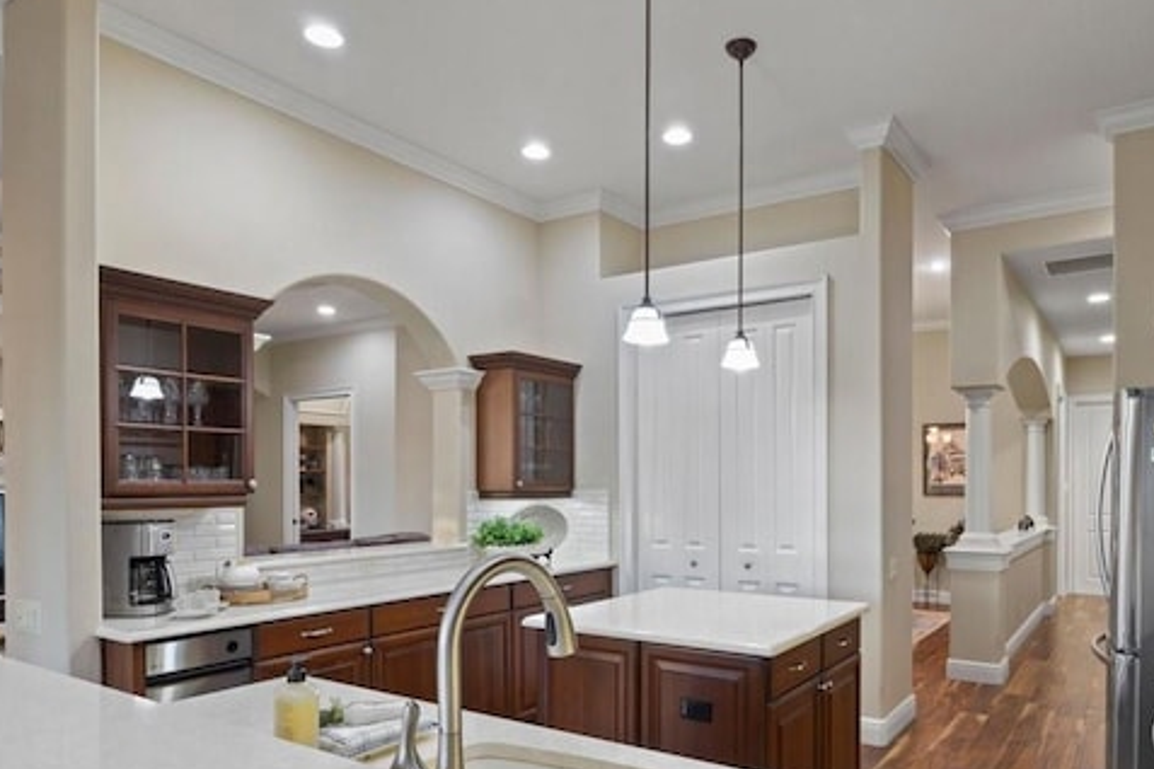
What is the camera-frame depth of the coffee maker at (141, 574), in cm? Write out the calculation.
Edges: (136, 519), (136, 616)
True size across the line of sight ≈ 36.6 cm
Size in the image = 616 − 519 = 97 px
Focal length ≈ 830 px
Depth = focal length × true size ÷ size in the image = 830 × 36.6 ÷ 97 = 313.2 cm
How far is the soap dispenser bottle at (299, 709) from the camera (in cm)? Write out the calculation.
Edges: (296, 661), (296, 743)
True size across the line of sight ≈ 14.4 cm
Size in the image = 743 − 661 = 82 px
Depth = focal length × true size ÷ size in the image = 830 × 14.4 ÷ 82 = 145.8 cm
